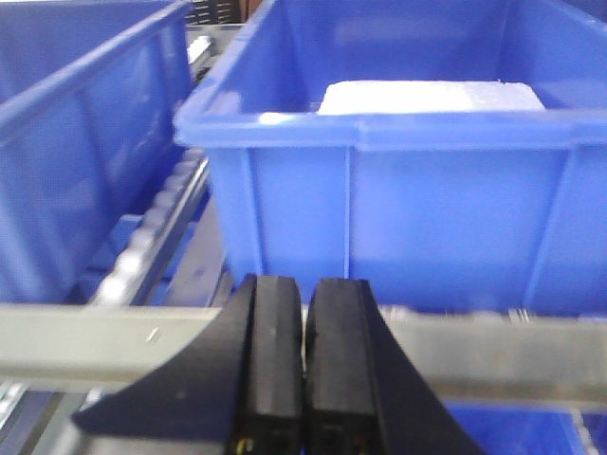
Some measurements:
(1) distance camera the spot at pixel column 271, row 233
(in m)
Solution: 0.358 m
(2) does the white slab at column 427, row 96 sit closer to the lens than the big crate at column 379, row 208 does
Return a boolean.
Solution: false
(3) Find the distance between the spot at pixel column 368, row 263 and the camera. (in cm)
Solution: 36.4 cm
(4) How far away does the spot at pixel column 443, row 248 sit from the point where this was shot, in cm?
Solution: 35.0 cm
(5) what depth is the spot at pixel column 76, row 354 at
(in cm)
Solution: 36.4 cm
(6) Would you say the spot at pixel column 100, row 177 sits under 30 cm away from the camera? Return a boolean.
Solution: false
